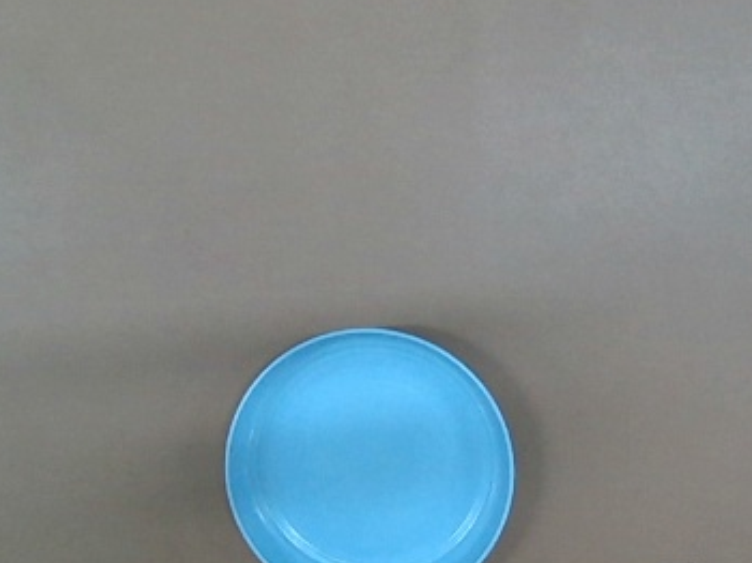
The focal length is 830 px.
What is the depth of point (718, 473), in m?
0.578
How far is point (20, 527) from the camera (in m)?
0.606
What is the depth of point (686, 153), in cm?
56.4
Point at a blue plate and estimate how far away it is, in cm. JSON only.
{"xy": [370, 469], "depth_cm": 58.4}
